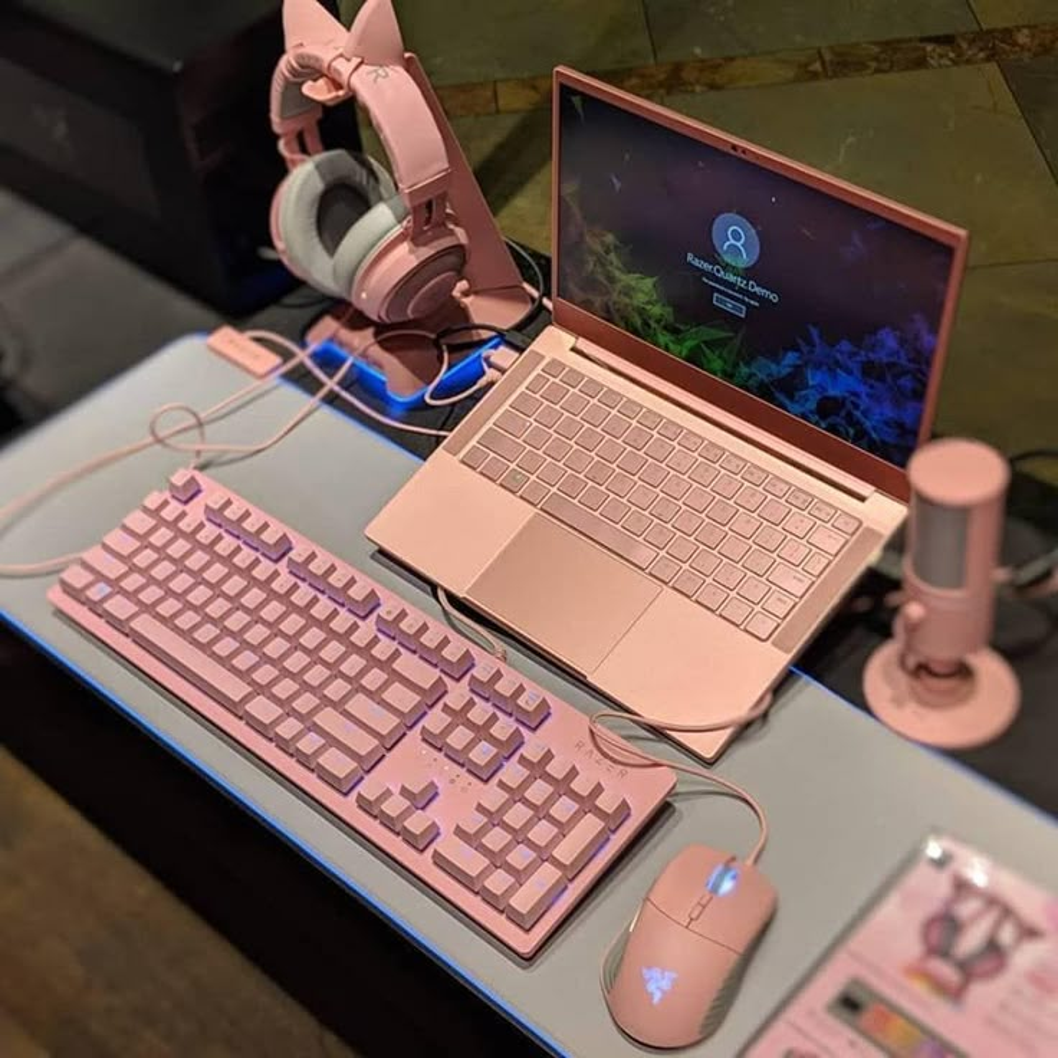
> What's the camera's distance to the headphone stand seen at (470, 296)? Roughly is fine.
around 67 inches
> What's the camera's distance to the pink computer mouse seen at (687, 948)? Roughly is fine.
around 51 inches
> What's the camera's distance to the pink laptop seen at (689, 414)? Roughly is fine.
around 60 inches
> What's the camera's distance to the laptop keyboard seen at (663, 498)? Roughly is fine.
around 59 inches
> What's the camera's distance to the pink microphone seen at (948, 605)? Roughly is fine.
around 43 inches
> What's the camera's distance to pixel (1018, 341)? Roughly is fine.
around 69 inches
